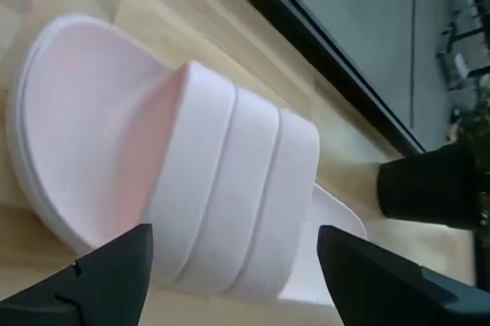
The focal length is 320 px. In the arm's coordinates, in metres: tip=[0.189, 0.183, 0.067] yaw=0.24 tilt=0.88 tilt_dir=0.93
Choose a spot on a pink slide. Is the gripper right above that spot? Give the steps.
Pink slide: at (175, 203)
Going straight down, the gripper lands at: (195, 238)
Error right in the picture ≈ -0.009 m
Error up in the picture ≈ 0.014 m
Picture right, in the arm's axes = (cos(yaw), sin(yaw)) = (cos(0.24), sin(0.24)) = (0.971, 0.238)
Picture up, in the arm's axes = (-sin(yaw), cos(yaw)) = (-0.238, 0.971)
Move = error right × picture right + error up × picture up = -0.009 × (0.971, 0.238) + 0.014 × (-0.238, 0.971) = (-0.012, 0.011) m
Target = tip + move = (0.189, 0.183) + (-0.012, 0.011) = (0.177, 0.194) m
Length of the move = √((-0.012)² + 0.011²) = 0.016 m
Lined up (within 0.02 m)? 0.016 < 0.02, so yes
